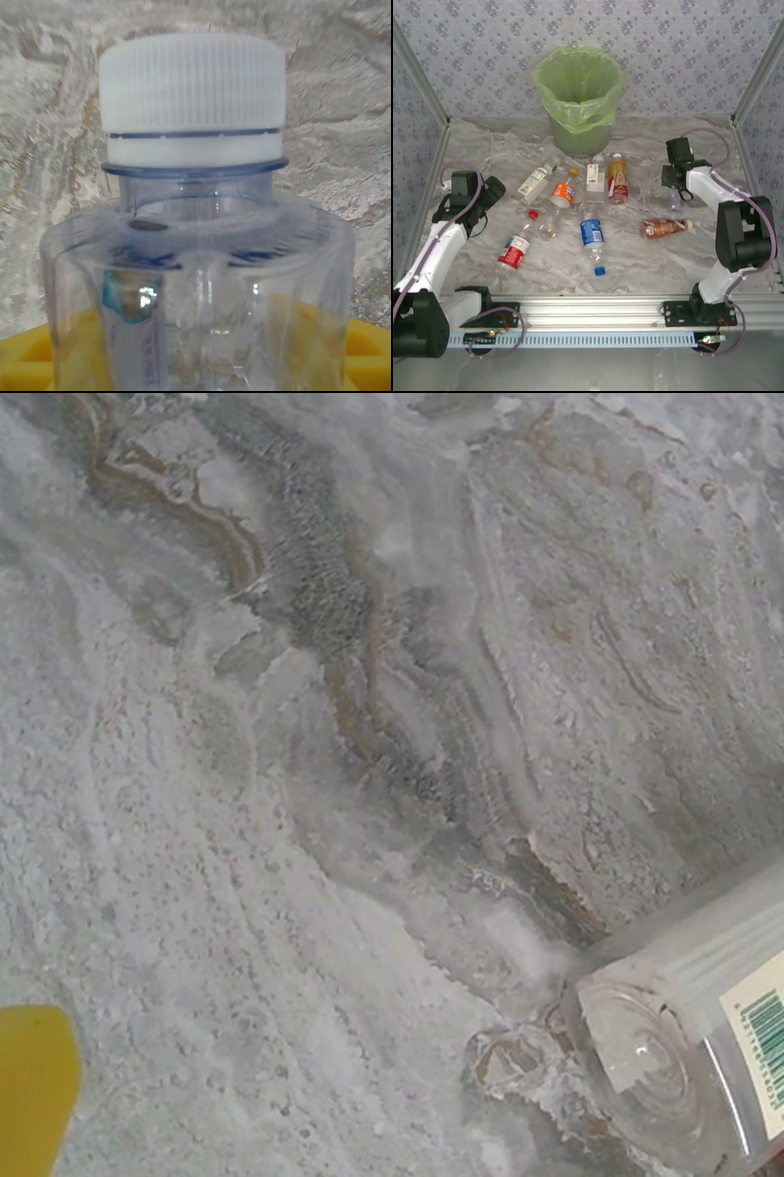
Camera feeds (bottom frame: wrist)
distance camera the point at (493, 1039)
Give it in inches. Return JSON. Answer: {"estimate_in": 8.9}
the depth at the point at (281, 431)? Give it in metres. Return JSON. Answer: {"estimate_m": 0.230}
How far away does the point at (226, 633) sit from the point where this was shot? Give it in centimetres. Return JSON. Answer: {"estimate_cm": 21.5}
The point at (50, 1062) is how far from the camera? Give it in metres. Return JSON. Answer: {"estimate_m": 0.091}
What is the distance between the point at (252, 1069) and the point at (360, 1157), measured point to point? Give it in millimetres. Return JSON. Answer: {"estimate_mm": 40}
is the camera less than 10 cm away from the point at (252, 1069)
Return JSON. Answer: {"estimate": false}
